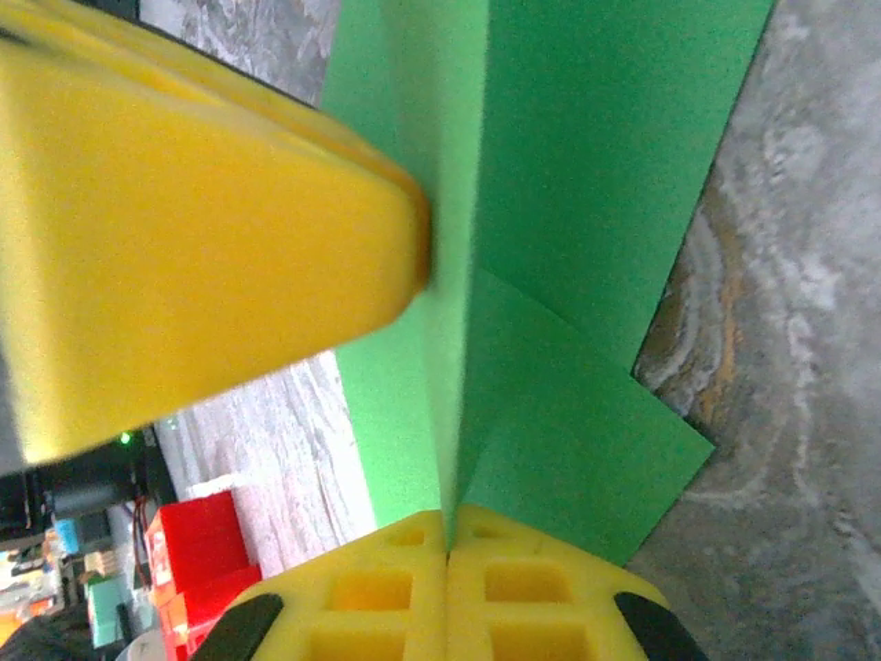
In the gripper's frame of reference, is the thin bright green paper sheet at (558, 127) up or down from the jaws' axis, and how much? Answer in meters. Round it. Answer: 0.07 m up.
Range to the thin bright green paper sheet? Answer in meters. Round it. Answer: 0.08 m.
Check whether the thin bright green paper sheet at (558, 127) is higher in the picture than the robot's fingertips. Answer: Yes.
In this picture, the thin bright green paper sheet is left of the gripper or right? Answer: Right.
